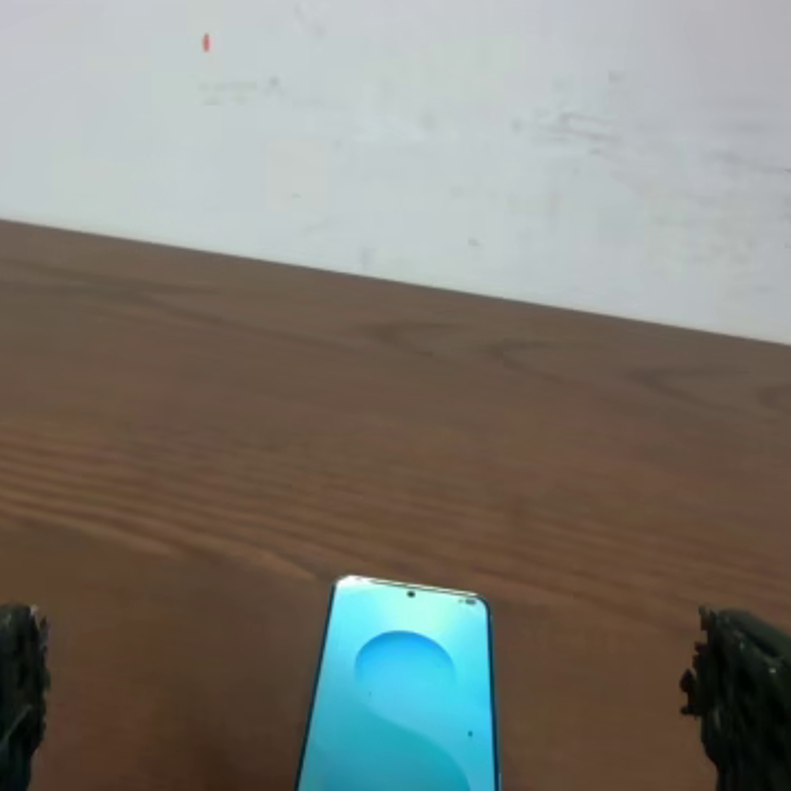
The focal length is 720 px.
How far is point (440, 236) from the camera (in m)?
0.593
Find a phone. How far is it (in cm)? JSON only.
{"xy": [403, 737], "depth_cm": 25.6}
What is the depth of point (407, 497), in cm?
37.6
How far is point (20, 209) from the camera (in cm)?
61.2
